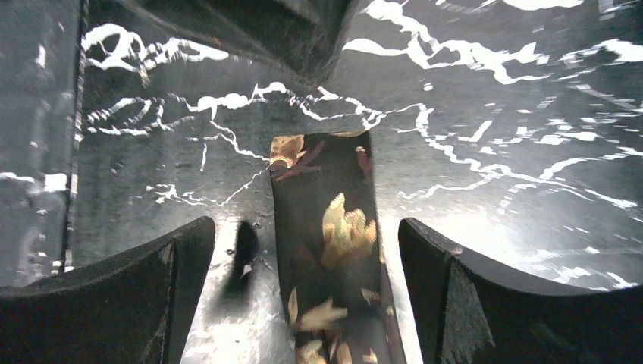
I want to know how far pixel <32, 139> is from the camera.
=> around 0.188 m
I want to know how far pixel <531, 108> is from the camera.
=> around 0.202 m
I want to know how far pixel <40, 86> is from the camera.
=> around 0.193 m
I want to know how far pixel <346, 42> is from the camera.
=> around 0.203 m
I want to know how far pixel <199, 251> is from the camera.
=> around 0.132 m
